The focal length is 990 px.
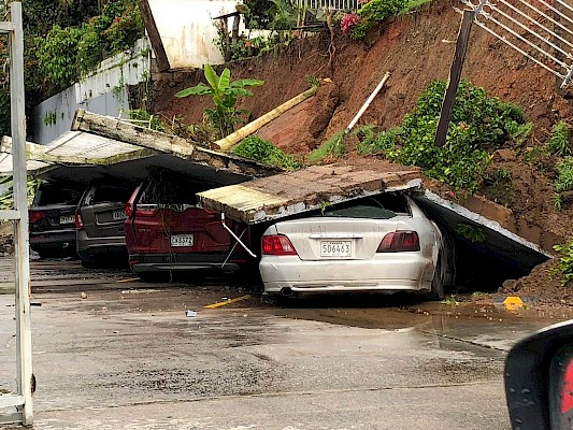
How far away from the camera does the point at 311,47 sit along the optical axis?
2030 centimetres

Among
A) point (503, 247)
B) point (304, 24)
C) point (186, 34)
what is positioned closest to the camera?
point (503, 247)

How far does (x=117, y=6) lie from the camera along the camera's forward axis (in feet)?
94.2

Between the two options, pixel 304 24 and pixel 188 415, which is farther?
pixel 304 24

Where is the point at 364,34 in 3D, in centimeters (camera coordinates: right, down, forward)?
(147, -337, 1862)

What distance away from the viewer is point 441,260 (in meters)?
11.3

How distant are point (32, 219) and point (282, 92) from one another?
5.75m

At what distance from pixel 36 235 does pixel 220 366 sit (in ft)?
46.0

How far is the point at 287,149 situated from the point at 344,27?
324cm

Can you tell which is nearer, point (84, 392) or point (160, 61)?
point (84, 392)

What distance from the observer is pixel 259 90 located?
70.3 ft

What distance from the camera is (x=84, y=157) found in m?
15.4

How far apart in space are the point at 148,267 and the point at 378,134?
12.4 ft

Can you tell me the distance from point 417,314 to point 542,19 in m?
5.72

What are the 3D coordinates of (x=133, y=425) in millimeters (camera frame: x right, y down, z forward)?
(-830, 1142, 5393)

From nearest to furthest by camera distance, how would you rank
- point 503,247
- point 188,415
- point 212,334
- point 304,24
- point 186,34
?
point 188,415 → point 212,334 → point 503,247 → point 304,24 → point 186,34

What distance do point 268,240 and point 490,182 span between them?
2.93 metres

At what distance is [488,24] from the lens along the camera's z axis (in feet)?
49.4

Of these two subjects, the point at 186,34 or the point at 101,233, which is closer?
the point at 101,233

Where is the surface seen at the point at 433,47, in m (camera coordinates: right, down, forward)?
(2.39, -2.71, 16.13)

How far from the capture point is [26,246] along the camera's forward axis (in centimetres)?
513

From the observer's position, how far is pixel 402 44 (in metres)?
17.2

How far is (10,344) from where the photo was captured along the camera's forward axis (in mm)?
8834
